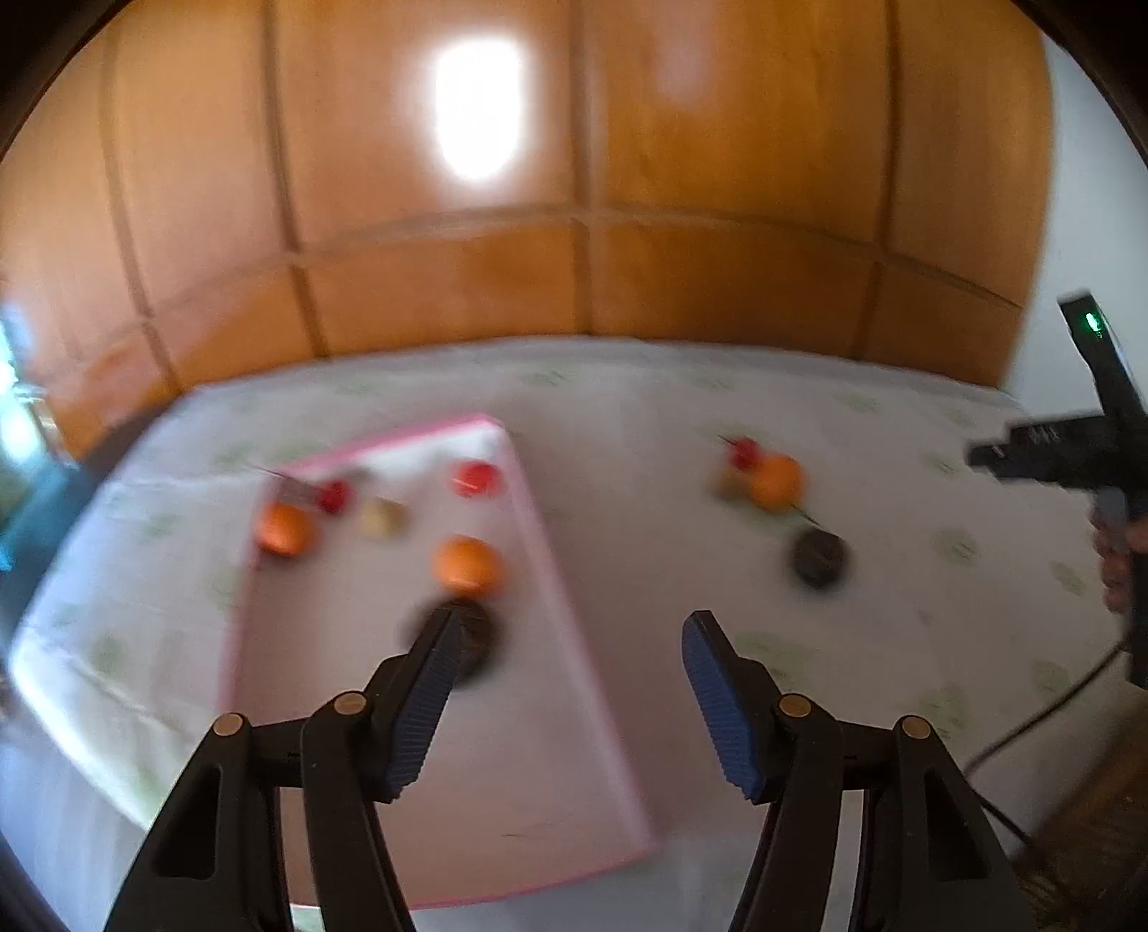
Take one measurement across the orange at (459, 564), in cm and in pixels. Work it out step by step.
True span ≈ 3.9 cm
Endpoints: (433, 560), (503, 572)
Apparent span = sqrt((503 - 433)^2 + (572 - 560)^2) = 71 px
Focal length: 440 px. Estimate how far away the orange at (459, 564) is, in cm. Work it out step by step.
Depth = focal length * true span / apparent span = 440 * 3.9 / 71 = 24.2 cm
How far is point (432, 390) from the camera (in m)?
0.42
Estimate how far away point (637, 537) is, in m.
0.28
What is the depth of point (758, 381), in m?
0.43
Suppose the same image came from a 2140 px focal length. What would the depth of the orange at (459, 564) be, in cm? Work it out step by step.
Depth = focal length * true span / apparent span = 2140 * 3.9 / 71 = 117.5 cm
